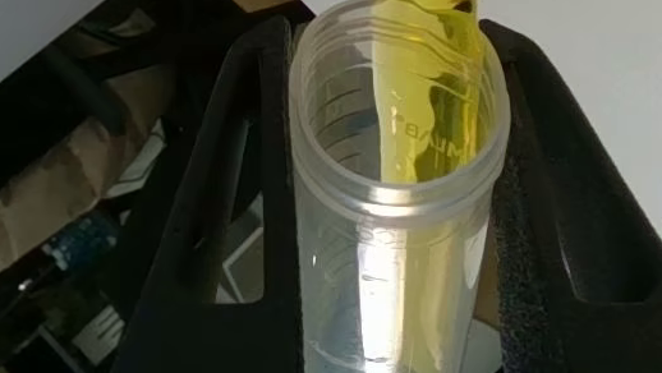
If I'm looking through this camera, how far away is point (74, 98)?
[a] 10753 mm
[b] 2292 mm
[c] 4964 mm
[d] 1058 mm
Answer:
[d]
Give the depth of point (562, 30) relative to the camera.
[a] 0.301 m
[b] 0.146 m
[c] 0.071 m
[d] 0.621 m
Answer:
[a]
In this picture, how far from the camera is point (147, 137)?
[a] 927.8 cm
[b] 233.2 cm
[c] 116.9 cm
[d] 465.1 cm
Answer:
[c]
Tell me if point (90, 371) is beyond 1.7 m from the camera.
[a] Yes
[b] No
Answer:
[a]
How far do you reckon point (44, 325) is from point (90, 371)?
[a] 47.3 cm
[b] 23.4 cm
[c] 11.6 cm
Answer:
[b]
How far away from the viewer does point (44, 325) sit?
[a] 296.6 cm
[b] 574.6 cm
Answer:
[a]
